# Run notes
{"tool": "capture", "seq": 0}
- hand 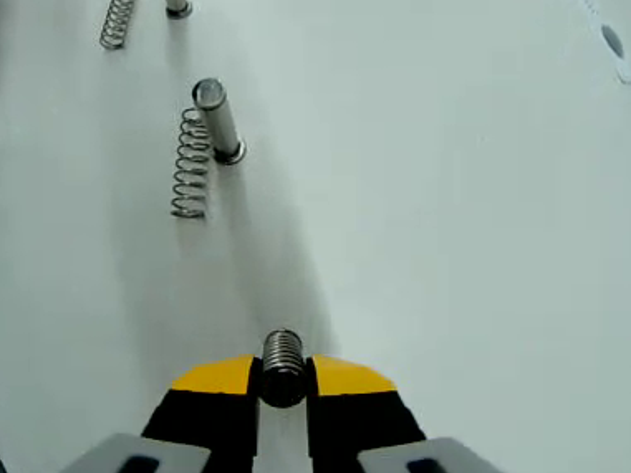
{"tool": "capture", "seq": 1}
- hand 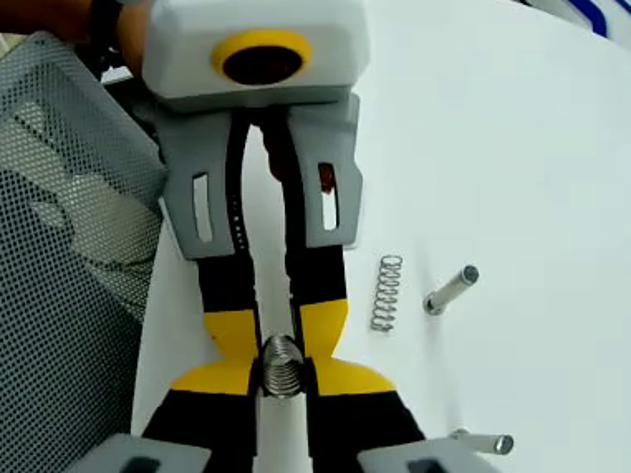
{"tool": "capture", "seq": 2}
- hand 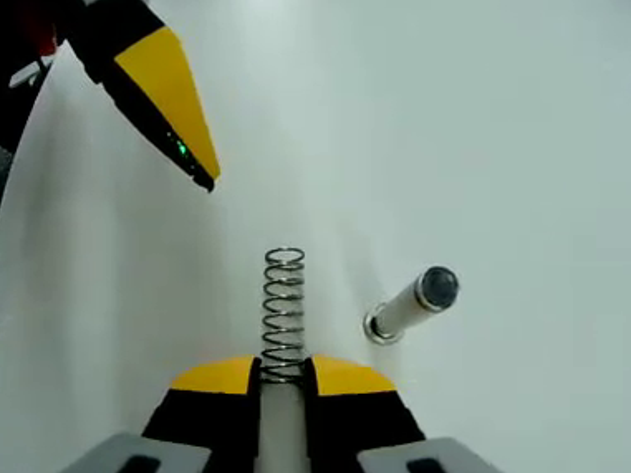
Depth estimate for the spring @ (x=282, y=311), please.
Its depth is about 13.2 centimeters.
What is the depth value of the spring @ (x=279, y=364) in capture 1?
Somewhere near 12.2 centimeters.
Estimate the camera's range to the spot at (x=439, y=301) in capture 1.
That's 21.9 centimeters.
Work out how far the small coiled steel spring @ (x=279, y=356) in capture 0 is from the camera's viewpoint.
Close to 12.3 centimeters.
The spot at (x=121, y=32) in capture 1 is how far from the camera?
I'd say 13.5 centimeters.
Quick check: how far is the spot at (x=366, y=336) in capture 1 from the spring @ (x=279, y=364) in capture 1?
They're about 11.3 centimeters apart.
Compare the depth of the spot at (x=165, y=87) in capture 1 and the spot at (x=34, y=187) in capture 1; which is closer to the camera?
That's the spot at (x=165, y=87) in capture 1.
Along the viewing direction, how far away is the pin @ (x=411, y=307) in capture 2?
The depth is 8.5 centimeters.
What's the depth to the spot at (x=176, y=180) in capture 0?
The depth is 15.6 centimeters.
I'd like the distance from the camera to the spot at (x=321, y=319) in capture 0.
The camera is 15.7 centimeters from the spot at (x=321, y=319) in capture 0.
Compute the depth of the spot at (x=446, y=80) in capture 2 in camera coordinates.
Maybe 19.3 centimeters.
